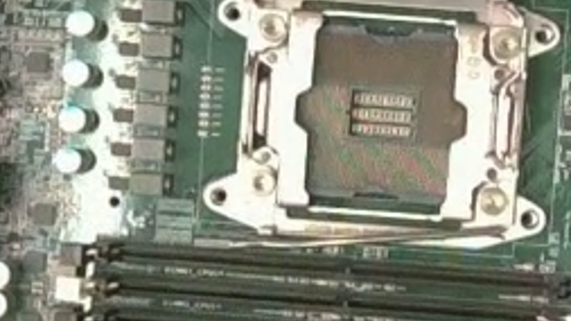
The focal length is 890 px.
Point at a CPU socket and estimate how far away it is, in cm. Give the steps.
Position in the image: (384, 96)
Edges: (241, 106), (520, 125)
Span in pixels = √((520 - 241)² + (125 - 106)²) = 280 px
True span ≈ 8.4 cm
Depth = focal length · true span / span in pixels = 890 · 8.4 / 280 = 26.7 cm
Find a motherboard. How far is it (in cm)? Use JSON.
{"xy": [319, 148], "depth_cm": 26.8}
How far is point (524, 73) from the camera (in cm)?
26.5
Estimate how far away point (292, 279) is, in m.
0.270
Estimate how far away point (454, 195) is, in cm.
26.6
